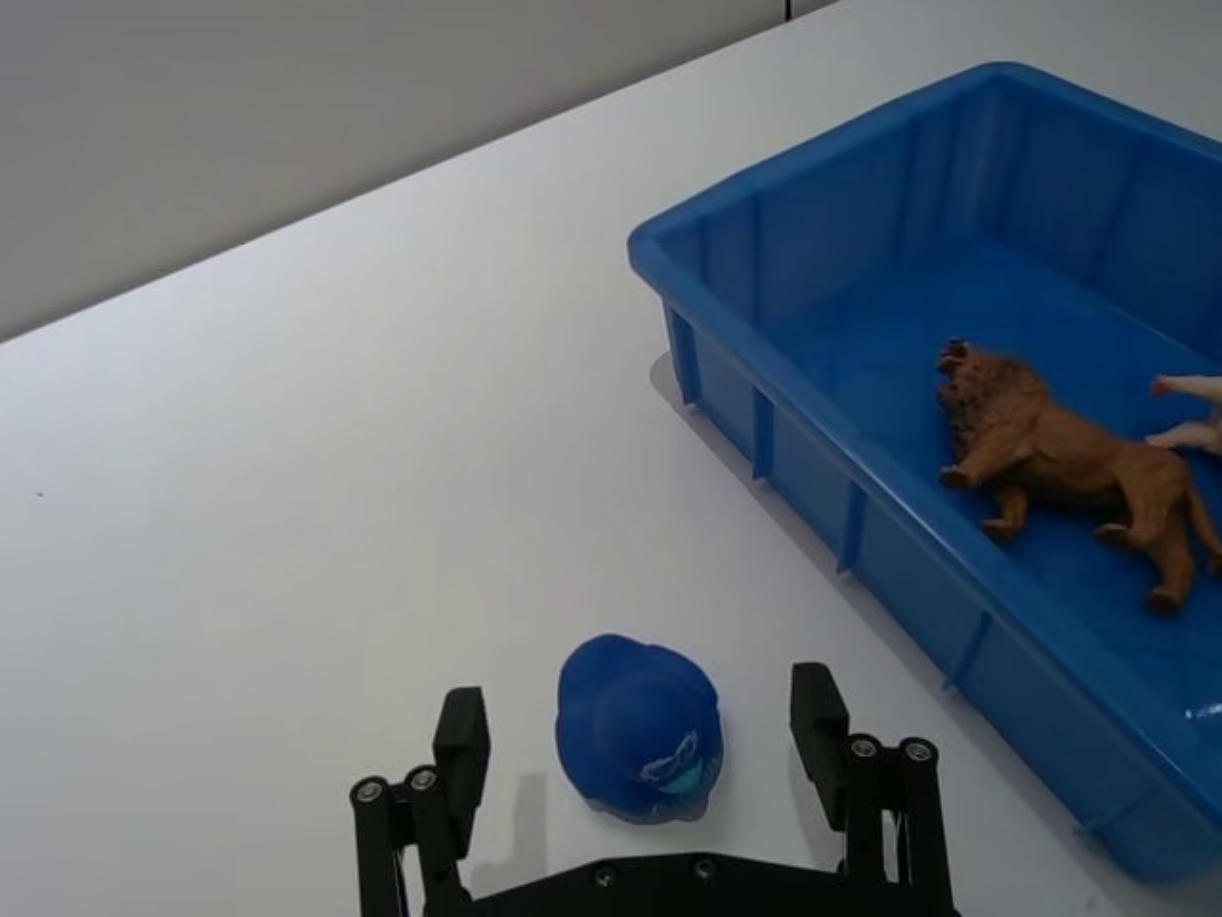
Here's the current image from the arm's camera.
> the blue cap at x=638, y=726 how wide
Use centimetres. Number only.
4.4
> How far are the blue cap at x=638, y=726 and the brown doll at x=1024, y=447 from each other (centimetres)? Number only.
14.5
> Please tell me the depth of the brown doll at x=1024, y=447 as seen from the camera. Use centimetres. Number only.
22.9
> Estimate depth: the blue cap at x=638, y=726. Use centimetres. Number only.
18.2
